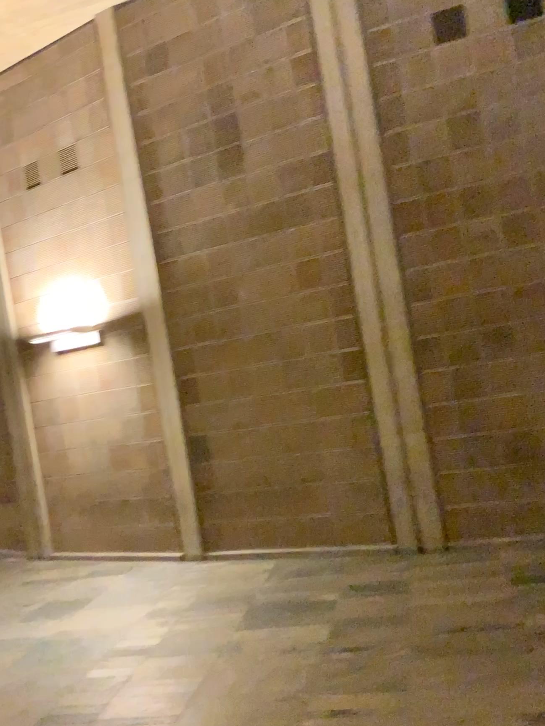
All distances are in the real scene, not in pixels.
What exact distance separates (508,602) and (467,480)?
1.23 m

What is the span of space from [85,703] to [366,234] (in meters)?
3.54

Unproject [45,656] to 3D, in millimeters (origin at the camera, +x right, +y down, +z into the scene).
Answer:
(-1380, 1781, 4032)

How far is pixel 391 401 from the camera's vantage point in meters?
4.98

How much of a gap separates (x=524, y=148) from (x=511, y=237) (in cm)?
61

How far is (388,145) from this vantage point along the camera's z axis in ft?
16.3

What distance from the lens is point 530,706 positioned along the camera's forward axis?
2688 mm

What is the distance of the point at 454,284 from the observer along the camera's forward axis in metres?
4.85

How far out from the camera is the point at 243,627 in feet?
13.1

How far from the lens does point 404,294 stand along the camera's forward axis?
4.94 metres

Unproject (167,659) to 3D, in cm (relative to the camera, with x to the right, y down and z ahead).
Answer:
(-58, 165, 371)

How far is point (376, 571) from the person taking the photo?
4.68 metres

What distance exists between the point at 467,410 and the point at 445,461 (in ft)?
1.33

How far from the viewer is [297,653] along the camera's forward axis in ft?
11.6

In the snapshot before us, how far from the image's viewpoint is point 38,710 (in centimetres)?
334

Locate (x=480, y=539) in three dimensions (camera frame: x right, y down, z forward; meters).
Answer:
(1.51, 1.29, 4.86)
